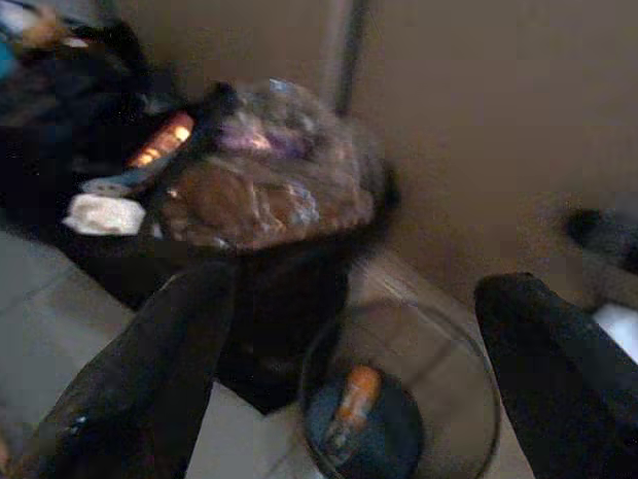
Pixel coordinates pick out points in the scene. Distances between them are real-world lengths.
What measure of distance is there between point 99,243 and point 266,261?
0.649 feet

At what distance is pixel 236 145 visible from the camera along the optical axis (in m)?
0.55

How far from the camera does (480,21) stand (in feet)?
1.50

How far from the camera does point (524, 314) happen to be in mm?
80

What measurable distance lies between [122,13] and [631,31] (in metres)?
0.86

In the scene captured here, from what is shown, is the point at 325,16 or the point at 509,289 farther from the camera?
the point at 325,16

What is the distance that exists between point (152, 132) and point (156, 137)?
0.02 metres

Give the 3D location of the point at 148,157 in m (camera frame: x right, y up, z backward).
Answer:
(-0.231, 0.112, -0.568)

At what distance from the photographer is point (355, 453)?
1.955 ft

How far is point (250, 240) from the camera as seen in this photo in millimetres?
484

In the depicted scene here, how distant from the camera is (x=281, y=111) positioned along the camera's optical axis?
54.4cm

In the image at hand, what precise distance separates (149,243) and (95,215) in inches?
3.34

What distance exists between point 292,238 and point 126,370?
43.7 centimetres

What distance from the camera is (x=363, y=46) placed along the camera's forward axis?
576mm

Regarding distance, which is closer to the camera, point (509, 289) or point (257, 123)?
point (509, 289)

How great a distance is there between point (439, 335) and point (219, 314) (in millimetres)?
691

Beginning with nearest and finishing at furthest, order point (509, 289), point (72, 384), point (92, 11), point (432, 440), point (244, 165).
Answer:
point (72, 384) → point (509, 289) → point (244, 165) → point (432, 440) → point (92, 11)

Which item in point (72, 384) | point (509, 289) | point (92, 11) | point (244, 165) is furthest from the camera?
point (92, 11)

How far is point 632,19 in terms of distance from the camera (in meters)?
0.37

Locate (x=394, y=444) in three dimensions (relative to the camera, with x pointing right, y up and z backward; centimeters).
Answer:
(11.1, -29.9, -60.8)

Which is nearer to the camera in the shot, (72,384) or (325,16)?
(72,384)

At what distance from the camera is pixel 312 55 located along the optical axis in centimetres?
59.6

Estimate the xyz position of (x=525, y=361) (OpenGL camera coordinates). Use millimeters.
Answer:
(40, -24, -81)
